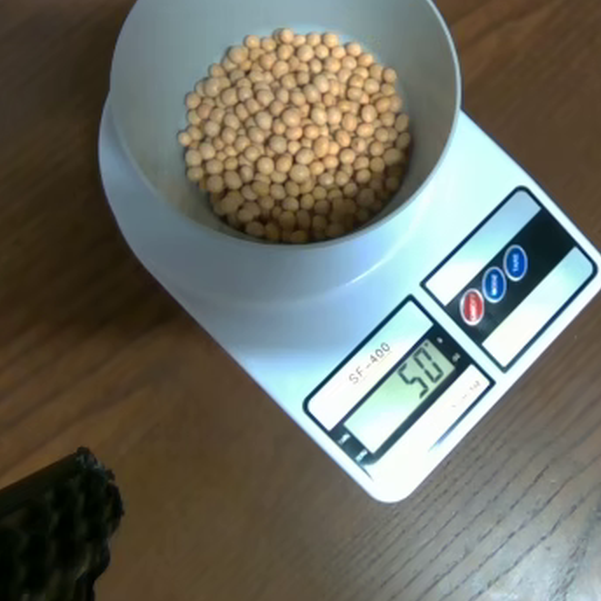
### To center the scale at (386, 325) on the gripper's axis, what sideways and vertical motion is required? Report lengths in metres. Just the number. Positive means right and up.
[0.001, -0.049]

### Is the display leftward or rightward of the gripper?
right

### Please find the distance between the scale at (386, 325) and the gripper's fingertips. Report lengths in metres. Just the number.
0.154

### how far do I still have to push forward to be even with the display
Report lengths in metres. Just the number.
0.137

